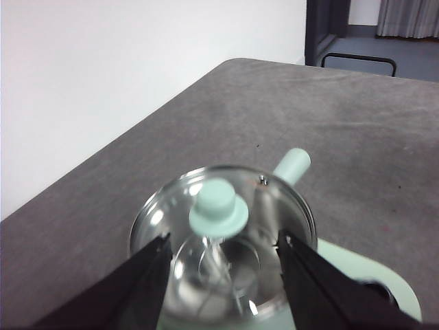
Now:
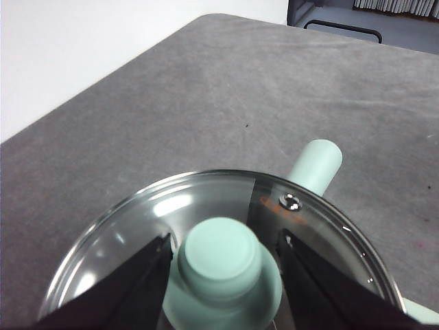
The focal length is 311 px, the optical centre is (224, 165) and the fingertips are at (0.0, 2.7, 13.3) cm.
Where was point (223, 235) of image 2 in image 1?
[218, 188]
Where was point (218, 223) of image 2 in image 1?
[217, 183]
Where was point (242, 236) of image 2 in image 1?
[227, 188]
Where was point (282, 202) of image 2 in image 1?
[258, 181]
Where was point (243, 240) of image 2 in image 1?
[227, 190]
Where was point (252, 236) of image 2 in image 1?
[232, 188]
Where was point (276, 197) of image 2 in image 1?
[255, 179]
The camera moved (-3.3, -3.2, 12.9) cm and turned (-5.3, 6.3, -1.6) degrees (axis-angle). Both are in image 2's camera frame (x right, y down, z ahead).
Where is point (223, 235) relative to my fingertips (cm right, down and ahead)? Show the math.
In image 1: (218, 188)
Lens distortion: small
With the camera's turn undone = (218, 188) rotated by (5.3, -6.3, 1.6) degrees = (183, 159)
Disparity in y = 159 - 235 = -76 px
Pixels from centre = 159 - 165 = -6 px
Depth = (focal length × move down - pixels from centre × move ahead) / disparity = (311 × (-3.2) - (-6) × 12.9) / (-76) = (-995.2 - (-77.4)) / (-76) = -917.8 / (-76) = 12.1 cm
Right of the camera = (x - centre x) × depth / focal length = (223 - 224) × 12.1 / 311 = 0.0 cm
Down from the camera = (y - centre y) × depth / focal length = (235 - 165) × 12.1 / 311 = 2.7 cm
Offset = (right, down, depth) - fingertips = (0.0, 2.7, 12.1) - (0.0, 2.7, 13.3) = (0.0, 0.0, -1.2) cm
Between the fingers? yes
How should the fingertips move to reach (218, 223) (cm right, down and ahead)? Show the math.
In image 1: (217, 183)
Lens distortion: small
With the camera's turn undone = (217, 183) rotated by (5.3, -6.3, 1.6) degrees = (182, 154)
Disparity in y = 154 - 223 = -69 px
Pixels from centre = 154 - 165 = -11 px
Depth = (focal length × move down - pixels from centre × move ahead) / disparity = (311 × (-3.2) - (-11) × 12.9) / (-69) = (-995.2 - (-141.9)) / (-69) = -853.3 / (-69) = 12.4 cm
Right of the camera = (x - centre x) × depth / focal length = (218 - 224) × 12.4 / 311 = -0.2 cm
Down from the camera = (y - centre y) × depth / focal length = (223 - 165) × 12.4 / 311 = 2.3 cm
Offset = (right, down, depth) - fingertips = (-0.2, 2.3, 12.4) - (0.0, 2.7, 13.3) = (-0.2, -0.4, -0.9) cm
Between the fingers? yes
